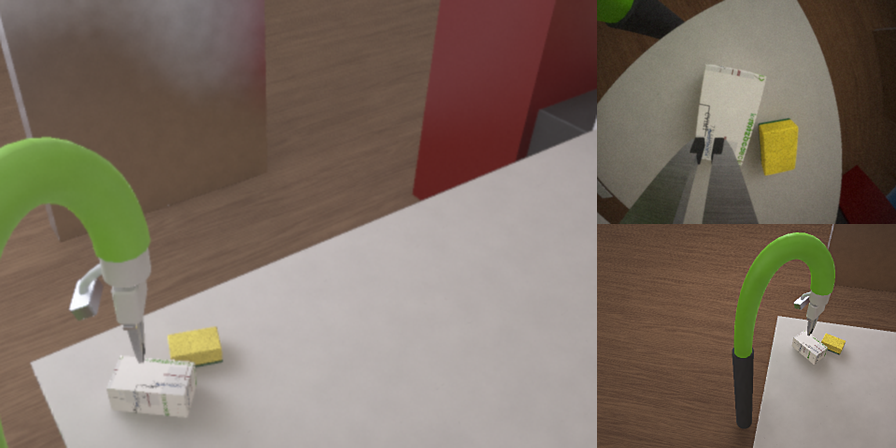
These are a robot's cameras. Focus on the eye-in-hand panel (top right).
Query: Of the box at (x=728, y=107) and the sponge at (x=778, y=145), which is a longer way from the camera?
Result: the sponge
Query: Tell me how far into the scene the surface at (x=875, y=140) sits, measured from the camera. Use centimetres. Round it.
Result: 115 cm
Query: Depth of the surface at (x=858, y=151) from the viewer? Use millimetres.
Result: 1146 mm
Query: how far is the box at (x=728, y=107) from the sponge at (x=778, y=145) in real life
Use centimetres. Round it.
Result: 10 cm
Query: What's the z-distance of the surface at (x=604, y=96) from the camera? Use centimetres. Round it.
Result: 18 cm
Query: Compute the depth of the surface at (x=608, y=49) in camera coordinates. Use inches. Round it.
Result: 24 in
